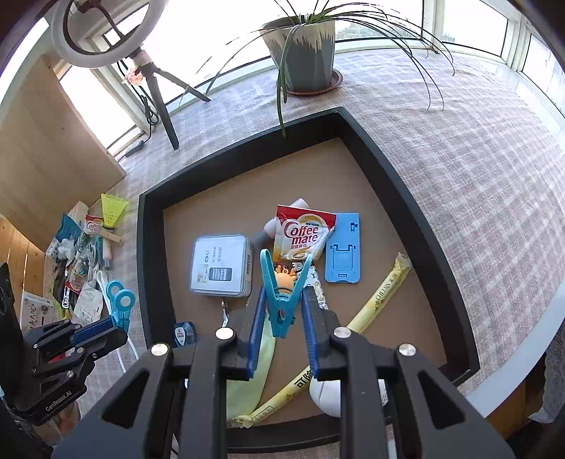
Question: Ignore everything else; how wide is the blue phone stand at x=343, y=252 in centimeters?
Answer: 3.7

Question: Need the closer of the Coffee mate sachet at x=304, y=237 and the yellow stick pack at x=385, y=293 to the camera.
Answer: yellow stick pack

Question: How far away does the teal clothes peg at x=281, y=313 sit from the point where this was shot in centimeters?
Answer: 11.9

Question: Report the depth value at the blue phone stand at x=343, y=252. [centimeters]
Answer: 22.1

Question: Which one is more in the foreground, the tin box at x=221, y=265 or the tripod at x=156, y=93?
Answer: tin box

